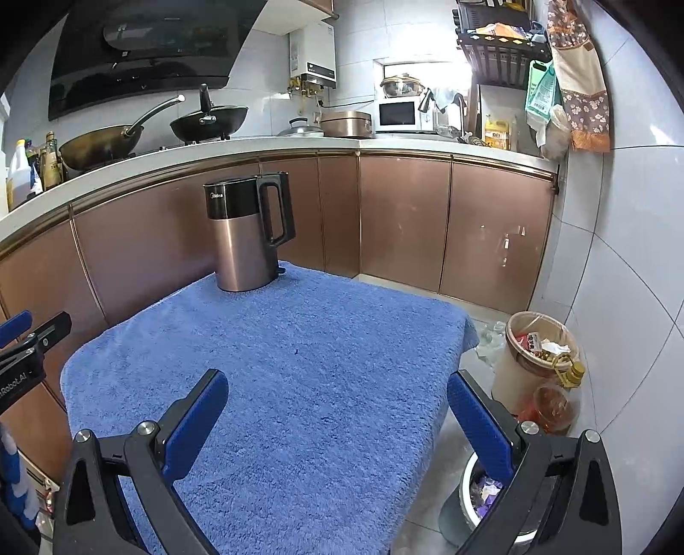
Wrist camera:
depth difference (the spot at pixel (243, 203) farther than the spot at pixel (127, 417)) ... 0.23m.
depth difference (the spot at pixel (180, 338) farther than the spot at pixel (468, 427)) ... 0.31m.
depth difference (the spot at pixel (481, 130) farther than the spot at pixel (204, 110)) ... 0.51m.
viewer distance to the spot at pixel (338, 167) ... 1.04m.
